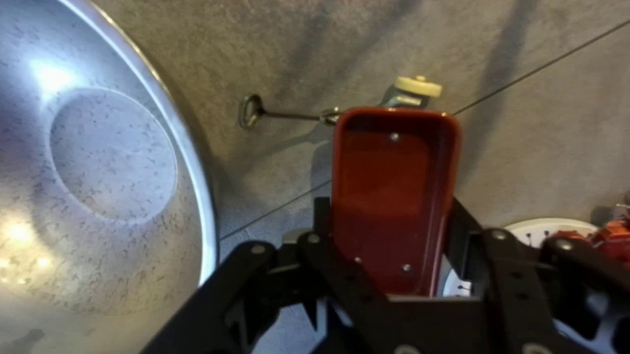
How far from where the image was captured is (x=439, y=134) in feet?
0.494

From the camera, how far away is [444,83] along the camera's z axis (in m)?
0.174

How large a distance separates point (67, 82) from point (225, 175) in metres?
0.101

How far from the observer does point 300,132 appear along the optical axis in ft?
0.633

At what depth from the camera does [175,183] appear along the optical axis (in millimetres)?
215

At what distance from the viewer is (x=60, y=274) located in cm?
22.2

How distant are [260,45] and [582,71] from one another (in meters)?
0.151

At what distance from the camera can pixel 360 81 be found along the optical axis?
180mm

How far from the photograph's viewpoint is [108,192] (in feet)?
0.737

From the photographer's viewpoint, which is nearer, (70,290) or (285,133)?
(285,133)

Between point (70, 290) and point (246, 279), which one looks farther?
point (70, 290)

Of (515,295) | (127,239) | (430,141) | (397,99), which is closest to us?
(515,295)

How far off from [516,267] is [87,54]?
215 millimetres

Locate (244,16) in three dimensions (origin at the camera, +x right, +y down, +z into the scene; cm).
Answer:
(-3.6, -8.1, 17.9)

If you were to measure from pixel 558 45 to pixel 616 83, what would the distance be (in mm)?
32

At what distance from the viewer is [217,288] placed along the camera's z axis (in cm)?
9.8

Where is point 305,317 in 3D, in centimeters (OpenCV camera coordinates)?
(-0.7, 8.9, 23.2)
